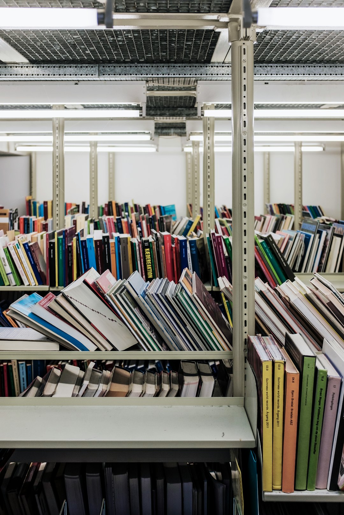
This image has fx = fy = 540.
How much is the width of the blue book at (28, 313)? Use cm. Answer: About 18.5 cm.
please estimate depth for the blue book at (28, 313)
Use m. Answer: About 1.319 m.
